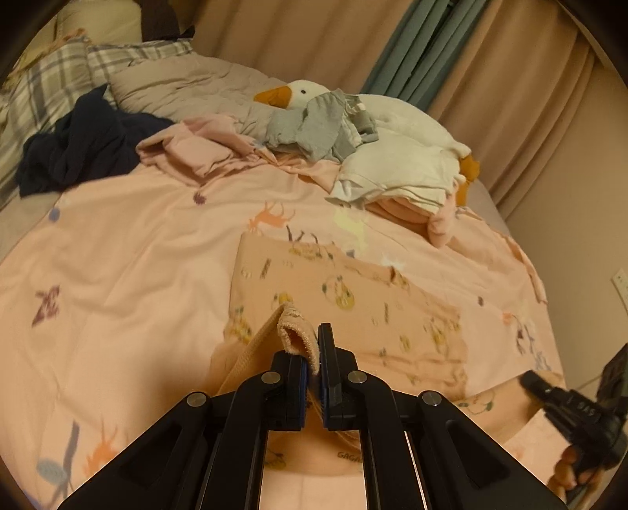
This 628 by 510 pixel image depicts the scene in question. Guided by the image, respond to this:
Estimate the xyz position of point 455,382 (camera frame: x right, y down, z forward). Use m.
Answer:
(0.209, 0.165, 0.281)

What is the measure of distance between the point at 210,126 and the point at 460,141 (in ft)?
4.263

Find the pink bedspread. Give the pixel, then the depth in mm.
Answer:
[130,283], 209 mm

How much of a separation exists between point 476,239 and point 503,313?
0.218 meters

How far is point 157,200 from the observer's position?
0.295 metres

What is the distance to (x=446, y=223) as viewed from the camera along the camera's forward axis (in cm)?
44.1

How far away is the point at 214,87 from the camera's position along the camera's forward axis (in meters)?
0.589

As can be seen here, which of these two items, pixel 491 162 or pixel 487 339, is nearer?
pixel 487 339

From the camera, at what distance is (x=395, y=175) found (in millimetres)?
436

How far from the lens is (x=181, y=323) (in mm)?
211

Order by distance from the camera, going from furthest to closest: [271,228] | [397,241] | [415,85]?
[415,85]
[397,241]
[271,228]

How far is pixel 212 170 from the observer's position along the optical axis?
0.361 meters

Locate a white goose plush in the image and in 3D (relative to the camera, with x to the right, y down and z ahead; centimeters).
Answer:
(298, 93), at (-4.3, -53.8, 60.1)

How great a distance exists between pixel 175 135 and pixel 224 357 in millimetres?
359

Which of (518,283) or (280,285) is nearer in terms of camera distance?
(280,285)

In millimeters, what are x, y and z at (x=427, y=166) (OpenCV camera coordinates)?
(246, -219, 442)

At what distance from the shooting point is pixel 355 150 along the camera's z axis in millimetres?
491

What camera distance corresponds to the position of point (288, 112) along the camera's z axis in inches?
20.10

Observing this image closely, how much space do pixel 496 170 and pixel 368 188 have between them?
1.295 m
